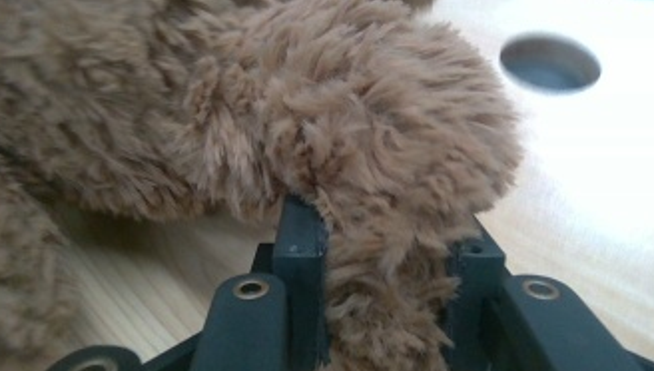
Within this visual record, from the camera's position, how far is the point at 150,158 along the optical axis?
11.9 centimetres

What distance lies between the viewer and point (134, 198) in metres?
0.131

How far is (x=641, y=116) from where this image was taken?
207 mm

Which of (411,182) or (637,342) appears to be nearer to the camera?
(411,182)

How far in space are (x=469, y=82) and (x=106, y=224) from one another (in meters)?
0.152

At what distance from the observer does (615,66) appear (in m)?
0.232

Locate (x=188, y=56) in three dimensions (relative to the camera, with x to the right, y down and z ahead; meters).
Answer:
(-0.035, -0.032, 0.110)

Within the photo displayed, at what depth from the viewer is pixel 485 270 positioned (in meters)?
0.077

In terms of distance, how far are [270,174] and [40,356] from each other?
7.9 cm

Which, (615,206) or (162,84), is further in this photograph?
(615,206)

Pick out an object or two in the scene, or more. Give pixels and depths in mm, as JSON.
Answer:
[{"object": "shaggy brown limb", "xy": [379, 186], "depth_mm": 83}]

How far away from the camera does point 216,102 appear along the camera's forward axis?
0.106m

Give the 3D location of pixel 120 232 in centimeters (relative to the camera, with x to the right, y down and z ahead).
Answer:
(-8.3, 1.9, 17.4)

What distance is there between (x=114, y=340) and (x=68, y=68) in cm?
8.8

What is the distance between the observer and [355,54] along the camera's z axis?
3.74 inches

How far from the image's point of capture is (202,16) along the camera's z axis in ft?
0.358

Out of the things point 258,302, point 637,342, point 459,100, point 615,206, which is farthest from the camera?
point 615,206

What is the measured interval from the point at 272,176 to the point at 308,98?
0.019 metres
